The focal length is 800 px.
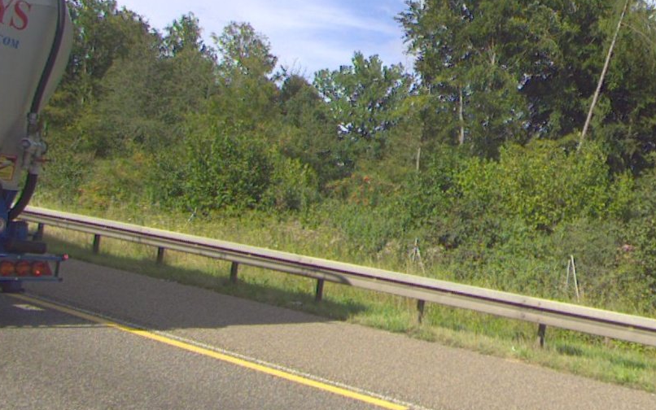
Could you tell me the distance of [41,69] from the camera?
8.34 meters

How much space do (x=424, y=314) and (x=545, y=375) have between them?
310cm

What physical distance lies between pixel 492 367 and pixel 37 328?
4.62m

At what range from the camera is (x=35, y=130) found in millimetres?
8589

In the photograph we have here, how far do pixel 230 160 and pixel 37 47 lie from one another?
18.5 m

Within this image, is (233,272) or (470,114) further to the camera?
(470,114)

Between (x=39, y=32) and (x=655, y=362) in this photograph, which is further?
(x=655, y=362)

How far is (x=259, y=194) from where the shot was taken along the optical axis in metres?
26.3

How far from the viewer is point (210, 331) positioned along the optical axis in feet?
30.7

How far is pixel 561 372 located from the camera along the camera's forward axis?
29.1 ft

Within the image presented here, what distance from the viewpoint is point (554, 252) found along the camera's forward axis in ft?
65.9

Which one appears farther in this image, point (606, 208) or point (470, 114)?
point (470, 114)

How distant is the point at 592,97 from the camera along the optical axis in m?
57.4

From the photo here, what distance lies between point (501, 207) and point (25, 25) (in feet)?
52.2

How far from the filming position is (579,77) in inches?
2708

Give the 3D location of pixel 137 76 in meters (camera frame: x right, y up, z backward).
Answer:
(-17.61, 11.91, -83.78)

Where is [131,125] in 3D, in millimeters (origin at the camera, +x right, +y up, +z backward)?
(-16457, 6571, -75490)

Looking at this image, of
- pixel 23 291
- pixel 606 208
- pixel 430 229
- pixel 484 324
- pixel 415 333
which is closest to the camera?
pixel 23 291

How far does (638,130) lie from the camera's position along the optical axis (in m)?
58.6

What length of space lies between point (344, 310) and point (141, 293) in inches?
111

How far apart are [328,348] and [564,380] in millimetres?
2602

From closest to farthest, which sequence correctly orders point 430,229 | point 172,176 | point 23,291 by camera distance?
point 23,291 → point 430,229 → point 172,176

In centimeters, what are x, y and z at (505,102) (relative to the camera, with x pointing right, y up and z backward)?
(1239, 686, -5499)
